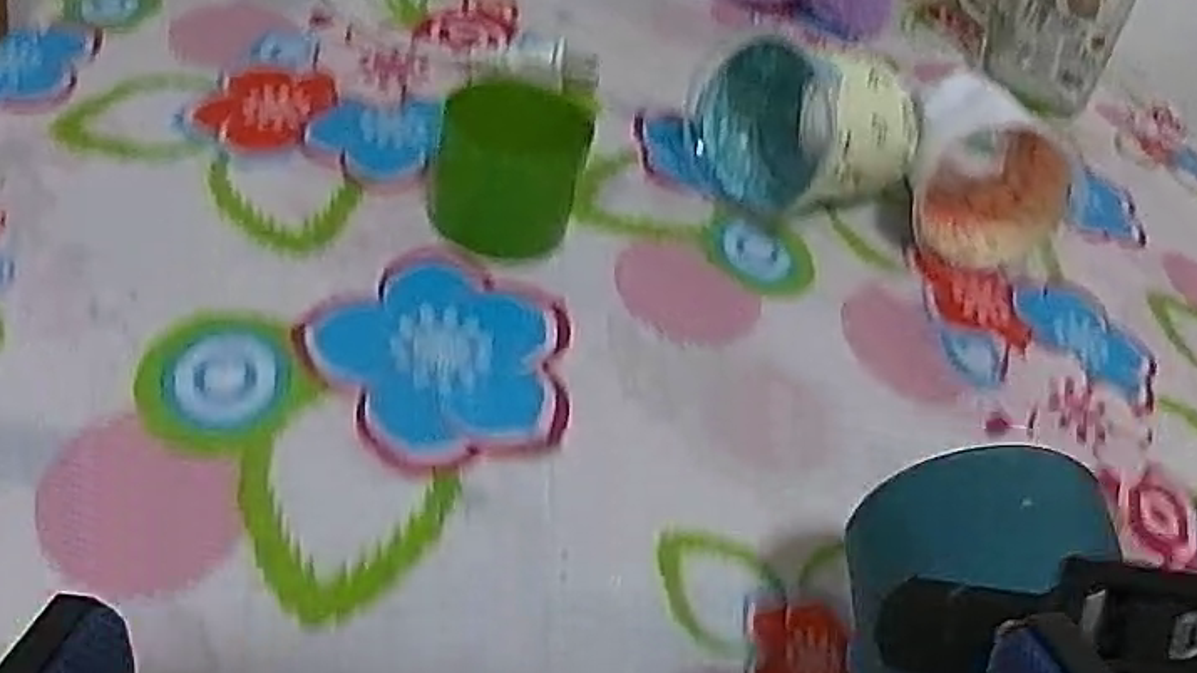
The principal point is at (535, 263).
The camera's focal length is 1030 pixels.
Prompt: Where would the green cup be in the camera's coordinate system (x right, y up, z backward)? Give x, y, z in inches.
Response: [-0.5, 1.9, -12.9]

